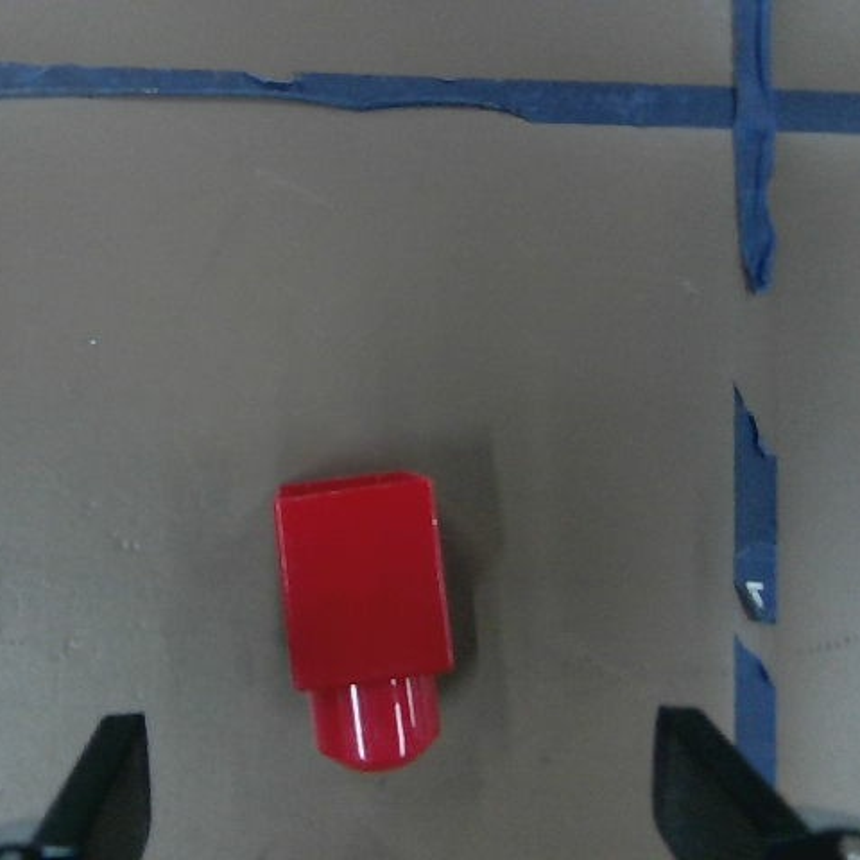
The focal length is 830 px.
[request] How much length does the red block have? (in centimeters)
[reply] 5.7
[request] Determine the physical width of the red block. (in centimeters)
[reply] 3.0
[request] Distance of the red block from the lens? (in centimeters)
[reply] 15.9
